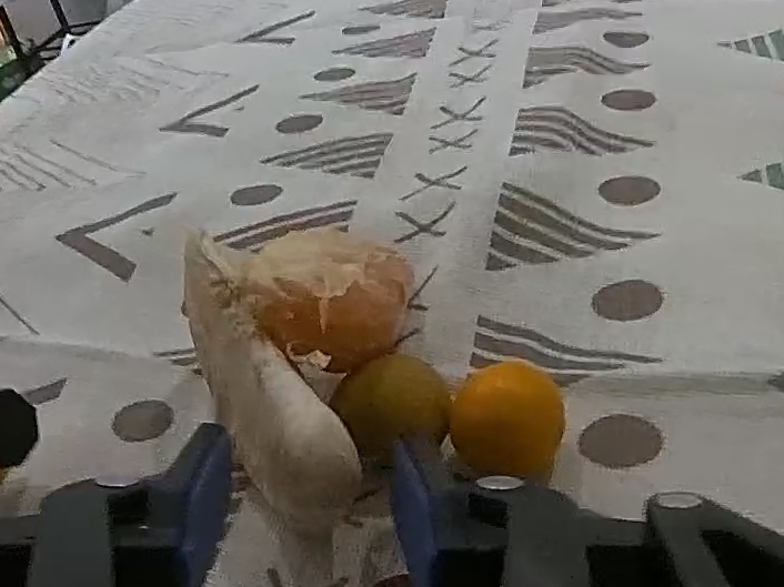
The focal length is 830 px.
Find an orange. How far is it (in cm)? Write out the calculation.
Position in the image: (505, 418)
Edge pixels: (450, 414), (564, 422)
Size in pixels = √((564 - 450)² + (422 - 414)²) = 114 px
True size ≈ 2.5 cm
Depth = focal length · true size / size in pixels = 830 · 2.5 / 114 = 18.2 cm
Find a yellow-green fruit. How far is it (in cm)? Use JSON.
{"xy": [394, 398], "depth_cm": 17.6}
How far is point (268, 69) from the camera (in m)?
0.374
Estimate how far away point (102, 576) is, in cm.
7.3
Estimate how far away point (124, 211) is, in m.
0.301
